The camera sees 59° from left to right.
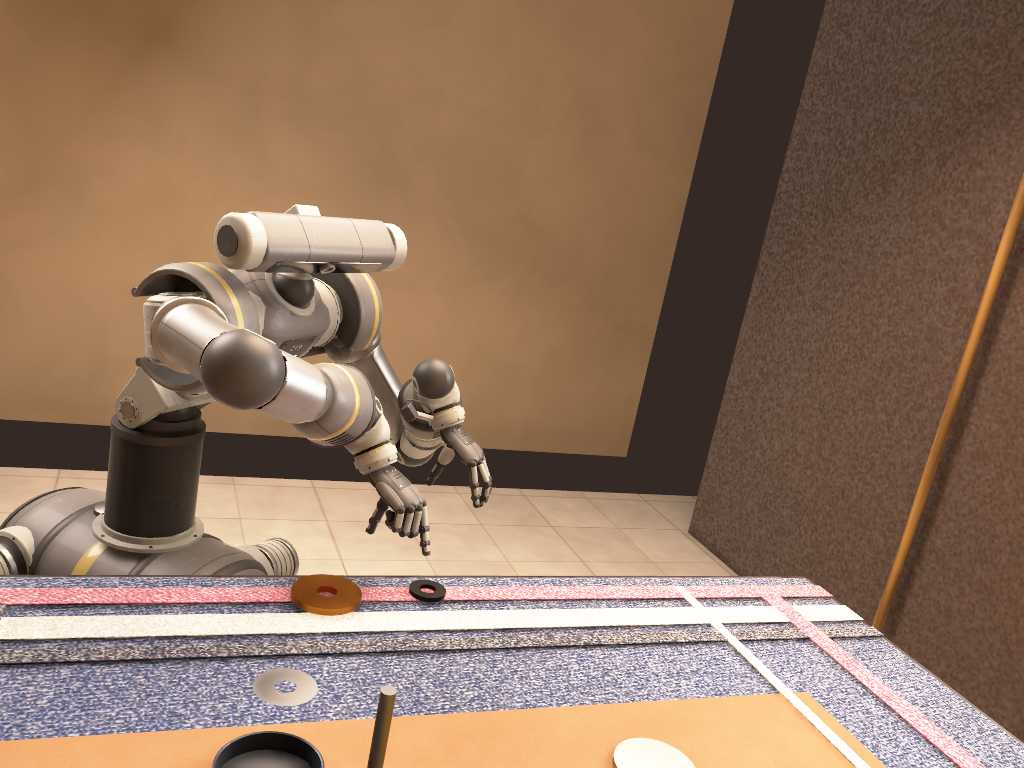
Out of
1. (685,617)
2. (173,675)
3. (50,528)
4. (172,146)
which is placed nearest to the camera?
(173,675)

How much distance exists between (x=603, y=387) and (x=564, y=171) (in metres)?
1.088

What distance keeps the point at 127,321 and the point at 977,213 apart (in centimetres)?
308.3

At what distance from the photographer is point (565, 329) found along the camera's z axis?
14.169 feet

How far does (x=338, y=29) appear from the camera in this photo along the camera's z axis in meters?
3.568

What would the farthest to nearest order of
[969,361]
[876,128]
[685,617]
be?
1. [876,128]
2. [969,361]
3. [685,617]

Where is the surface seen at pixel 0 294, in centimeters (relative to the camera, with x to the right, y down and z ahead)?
(-195.5, -34.2, 343.1)

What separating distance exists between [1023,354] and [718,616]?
150.3 cm

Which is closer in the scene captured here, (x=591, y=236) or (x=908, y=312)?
(x=908, y=312)

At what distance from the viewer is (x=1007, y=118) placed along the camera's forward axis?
2.541 m

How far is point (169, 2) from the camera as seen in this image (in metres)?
3.337

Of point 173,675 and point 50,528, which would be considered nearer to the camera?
point 173,675

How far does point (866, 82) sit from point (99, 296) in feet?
9.726

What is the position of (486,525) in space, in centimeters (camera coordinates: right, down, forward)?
(-9.9, 54.7, 347.1)

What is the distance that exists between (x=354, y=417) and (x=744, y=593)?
784 mm

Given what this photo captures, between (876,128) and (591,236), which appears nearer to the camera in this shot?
(876,128)

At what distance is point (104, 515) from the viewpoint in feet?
5.418

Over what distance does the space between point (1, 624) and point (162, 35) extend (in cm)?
287.1

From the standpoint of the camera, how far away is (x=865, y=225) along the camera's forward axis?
3.010 metres

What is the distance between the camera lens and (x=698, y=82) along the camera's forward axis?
13.700ft

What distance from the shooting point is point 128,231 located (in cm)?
352.1

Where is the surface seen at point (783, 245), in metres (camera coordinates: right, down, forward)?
(1.025, -0.523, 3.390)

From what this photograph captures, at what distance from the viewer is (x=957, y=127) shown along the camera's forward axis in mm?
2697
